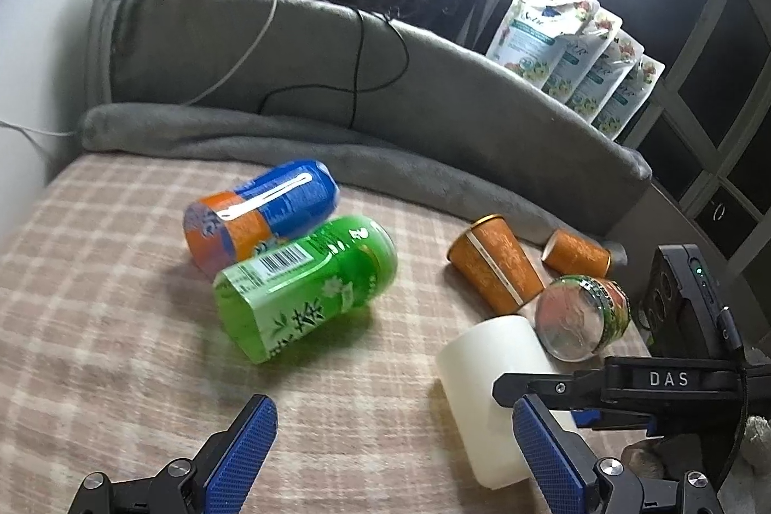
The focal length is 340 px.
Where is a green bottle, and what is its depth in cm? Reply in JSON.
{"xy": [284, 292], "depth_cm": 17.1}
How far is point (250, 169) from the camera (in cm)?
31.6
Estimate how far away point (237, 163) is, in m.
0.31
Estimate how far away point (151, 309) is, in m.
0.18
